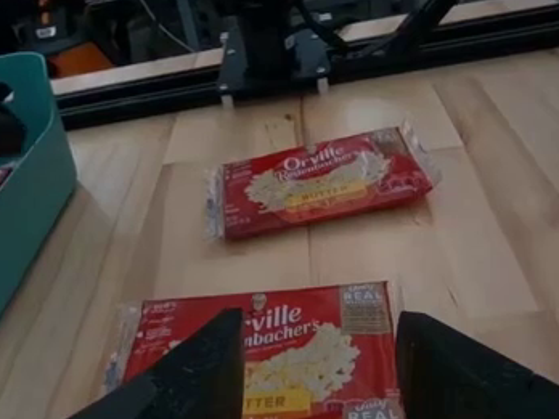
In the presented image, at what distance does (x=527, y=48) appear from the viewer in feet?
1.87

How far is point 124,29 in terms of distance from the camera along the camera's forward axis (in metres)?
3.02

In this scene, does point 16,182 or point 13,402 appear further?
point 16,182

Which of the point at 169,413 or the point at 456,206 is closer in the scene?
the point at 169,413

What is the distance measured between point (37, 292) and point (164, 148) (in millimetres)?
208

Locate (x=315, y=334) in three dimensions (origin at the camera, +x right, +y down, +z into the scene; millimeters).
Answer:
(21, 72, 294)

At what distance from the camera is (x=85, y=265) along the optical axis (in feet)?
1.33

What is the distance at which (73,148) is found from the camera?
58.1 cm

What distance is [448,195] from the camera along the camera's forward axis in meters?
0.40

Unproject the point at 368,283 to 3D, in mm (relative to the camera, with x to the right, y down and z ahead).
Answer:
(55, 46, 319)

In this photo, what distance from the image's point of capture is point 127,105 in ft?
1.99

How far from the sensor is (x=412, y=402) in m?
0.09

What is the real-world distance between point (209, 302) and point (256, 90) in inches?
12.40

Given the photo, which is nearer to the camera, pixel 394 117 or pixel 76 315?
pixel 76 315

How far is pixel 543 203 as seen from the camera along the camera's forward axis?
36.9 cm

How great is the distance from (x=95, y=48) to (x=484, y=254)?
257.7cm

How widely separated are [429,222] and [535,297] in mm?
94

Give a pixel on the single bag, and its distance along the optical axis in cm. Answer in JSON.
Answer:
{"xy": [317, 182], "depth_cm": 41.5}

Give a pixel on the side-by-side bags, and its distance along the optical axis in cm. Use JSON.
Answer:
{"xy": [278, 353], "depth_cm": 28.8}
